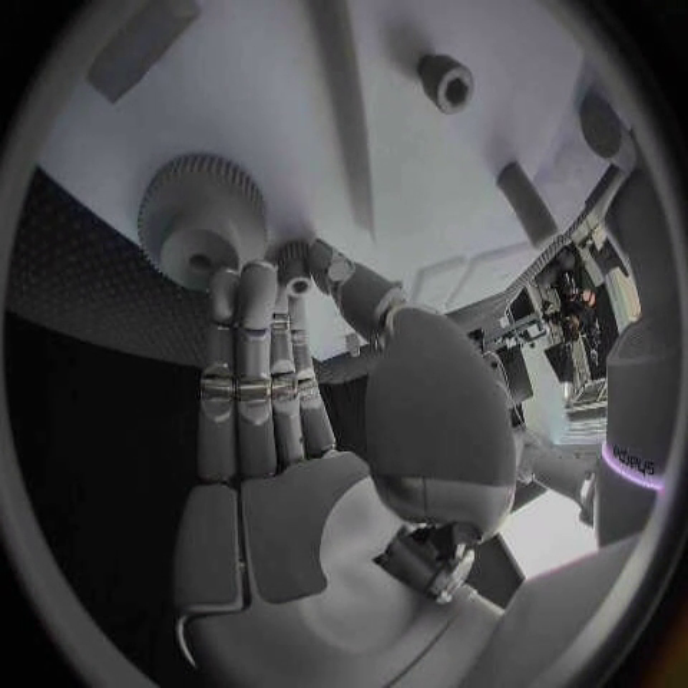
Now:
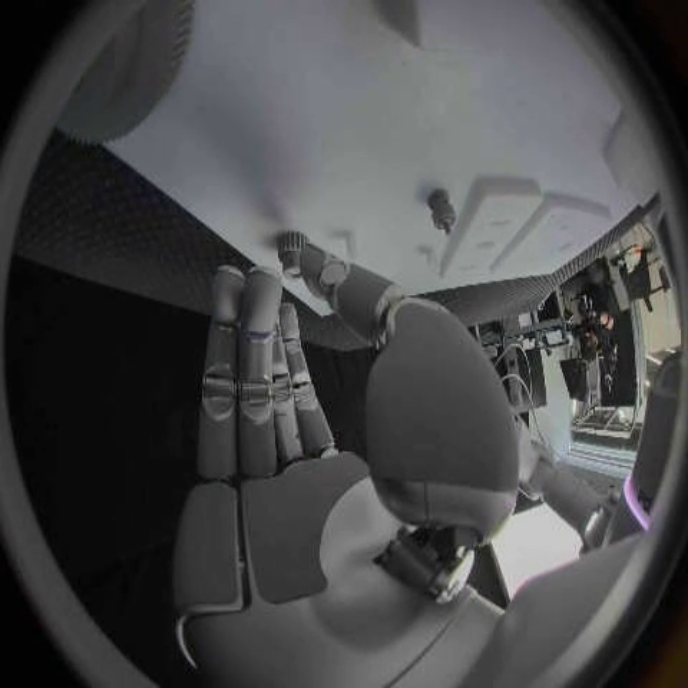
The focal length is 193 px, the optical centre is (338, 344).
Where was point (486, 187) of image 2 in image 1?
[427, 272]
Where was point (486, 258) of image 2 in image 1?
[440, 303]
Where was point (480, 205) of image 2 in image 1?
[424, 283]
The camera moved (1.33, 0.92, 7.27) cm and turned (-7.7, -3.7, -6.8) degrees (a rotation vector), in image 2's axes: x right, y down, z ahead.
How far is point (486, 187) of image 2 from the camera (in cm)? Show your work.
In image 1: (427, 272)
Lens distortion: too large to triangulate
Estimated depth ≈ 7.9 cm
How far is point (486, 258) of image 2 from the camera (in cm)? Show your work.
In image 1: (440, 303)
Lens distortion: too large to triangulate
Estimated depth ≈ 15.0 cm
